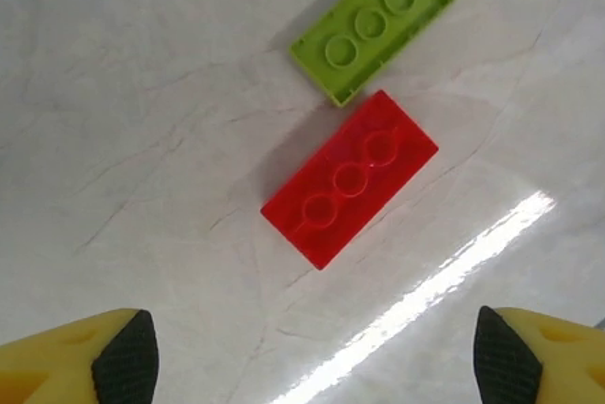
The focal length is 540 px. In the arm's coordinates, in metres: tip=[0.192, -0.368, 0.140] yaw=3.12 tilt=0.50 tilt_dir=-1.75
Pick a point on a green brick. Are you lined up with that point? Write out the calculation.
Green brick: pixel (371, 25)
Spot straight below the gripper: (289, 243)
Error right in the picture ≈ 0.033 m
Error up in the picture ≈ 0.084 m
Picture right, in the arm's axes = (cos(yaw), sin(yaw)) = (cos(3.12), sin(3.12)) = (-1.000, 0.022)
Picture up, in the arm's axes = (-sin(yaw), cos(yaw)) = (-0.022, -1.000)
Move = error right * picture right + error up * picture up = 0.033 * (-1.000, 0.022) + 0.084 * (-0.022, -1.000) = (-0.035, -0.083) m
Goal = tip + move = (0.192, -0.368) + (-0.035, -0.083) = (0.157, -0.451) m
Distance to move = sqrt((-0.035)^2 + (-0.083)^2) = 0.090 m
Lined up (within 0.02 m)? 0.090 >= 0.02, so no
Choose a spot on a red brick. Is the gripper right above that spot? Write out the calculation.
Red brick: pixel (350, 178)
Spot straight below the gripper: (289, 243)
Error right in the picture ≈ 0.022 m
Error up in the picture ≈ 0.023 m
Picture right, in the arm's axes = (cos(yaw), sin(yaw)) = (cos(3.12), sin(3.12)) = (-1.000, 0.022)
Picture up, in the arm's axes = (-sin(yaw), cos(yaw)) = (-0.022, -1.000)
Move = error right * picture right + error up * picture up = 0.022 * (-1.000, 0.022) + 0.023 * (-0.022, -1.000) = (-0.023, -0.023) m
Goal = tip + move = (0.192, -0.368) + (-0.023, -0.023) = (0.169, -0.391) m
Distance to move = sqrt((-0.023)^2 + (-0.023)^2) = 0.033 m
Lined up (within 0.02 m)? 0.033 >= 0.02, so no
